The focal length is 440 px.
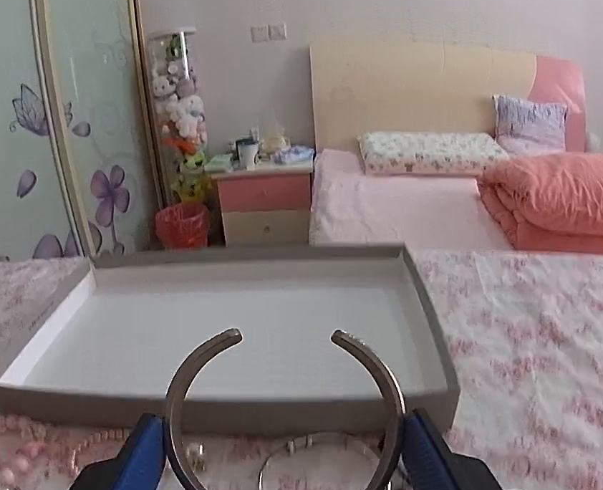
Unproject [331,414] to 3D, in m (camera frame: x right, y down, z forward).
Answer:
(0.017, 0.094, 0.234)

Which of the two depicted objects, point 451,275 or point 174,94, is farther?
point 174,94

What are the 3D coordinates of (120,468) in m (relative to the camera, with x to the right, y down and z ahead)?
(-0.040, 0.048, 0.082)

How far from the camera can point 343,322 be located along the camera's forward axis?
1.167 feet

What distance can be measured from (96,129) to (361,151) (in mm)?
1187

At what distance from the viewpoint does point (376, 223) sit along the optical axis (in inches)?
53.98

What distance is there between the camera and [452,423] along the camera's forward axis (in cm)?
23.8

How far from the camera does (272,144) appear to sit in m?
2.169

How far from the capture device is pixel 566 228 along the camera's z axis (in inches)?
41.09

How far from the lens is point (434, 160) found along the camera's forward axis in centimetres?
177.6

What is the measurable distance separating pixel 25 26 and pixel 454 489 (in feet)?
5.693

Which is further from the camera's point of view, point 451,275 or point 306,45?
point 306,45

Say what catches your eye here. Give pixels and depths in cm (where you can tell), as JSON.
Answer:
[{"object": "tray", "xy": [215, 407], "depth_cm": 23.5}, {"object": "orange quilt", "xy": [594, 206], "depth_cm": 101.4}, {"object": "thin silver bangle", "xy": [279, 486]}]

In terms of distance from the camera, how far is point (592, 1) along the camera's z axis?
1.825 meters

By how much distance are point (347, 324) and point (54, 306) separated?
26.7 centimetres

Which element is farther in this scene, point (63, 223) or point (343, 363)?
point (63, 223)

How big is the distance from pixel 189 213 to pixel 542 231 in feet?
5.378

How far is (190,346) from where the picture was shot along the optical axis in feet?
1.097
